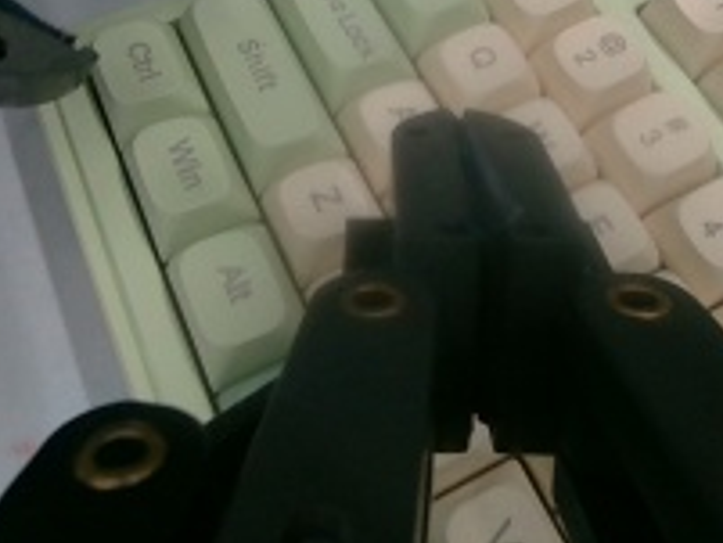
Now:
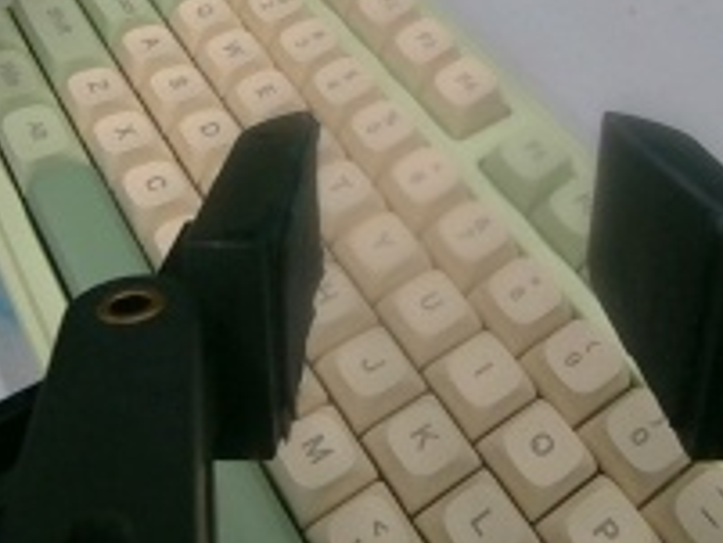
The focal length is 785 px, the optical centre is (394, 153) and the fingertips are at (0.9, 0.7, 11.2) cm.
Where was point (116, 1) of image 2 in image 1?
[341, 30]
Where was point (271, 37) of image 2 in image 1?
[593, 119]
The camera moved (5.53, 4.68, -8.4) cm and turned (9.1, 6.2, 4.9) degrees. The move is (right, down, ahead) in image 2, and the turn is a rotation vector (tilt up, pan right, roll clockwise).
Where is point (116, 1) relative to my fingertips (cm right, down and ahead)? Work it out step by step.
Same point in image 1: (341, 30)
Lens distortion: small
Corrected for the turn = (341, 30) rotated by (-9.1, -6.2, -4.9) degrees = (251, 163)
Shift in y = 163 - 1 = 162 px
Pixels from centre = 163 - 153 = 10 px
Depth = (focal length * move down - pixels from centre * move ahead) / shift = (785 * 4.68 - 10 * (-8.4)) / 162 = (3673.8 - (-84)) / 162 = 3757.8 / 162 = 23.2 cm
Right of the camera = (x - centre x) * depth / focal length = (116 - 394) * 23.2 / 785 = -8.2 cm
Down from the camera = (y - centre y) * depth / focal length = (1 - 153) * 23.2 / 785 = -4.5 cm
Offset = (right, down, depth) - fingertips = (-8.2, -4.5, 23.2) - (0.9, 0.7, 11.2) = (-9.1, -5.2, 12.0) cm
Is that point where the fingertips would close? no
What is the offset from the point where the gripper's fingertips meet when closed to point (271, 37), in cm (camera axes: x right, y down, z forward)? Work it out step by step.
Same point in image 1: (593, 119)
Lens distortion: small
Corrected for the turn = (593, 119) rotated by (-9.1, -6.2, -4.9) degrees = (507, 230)
Shift in x = 507 - 271 = 236 px
Pixels from centre = 507 - 394 = 113 px
Depth = (focal length * move right - pixels from centre * move ahead) / shift = (785 * 5.53 - 113 * (-8.4)) / 236 = (4341.05 - (-949.2)) / 236 = 5290.25 / 236 = 22.4 cm
Right of the camera = (x - centre x) * depth / focal length = (271 - 394) * 22.4 / 785 = -3.5 cm
Down from the camera = (y - centre y) * depth / focal length = (37 - 153) * 22.4 / 785 = -3.3 cm
Offset = (right, down, depth) - fingertips = (-3.5, -3.3, 22.4) - (0.9, 0.7, 11.2) = (-4.4, -4.0, 11.2) cm
Is that point where the fingertips would close? no
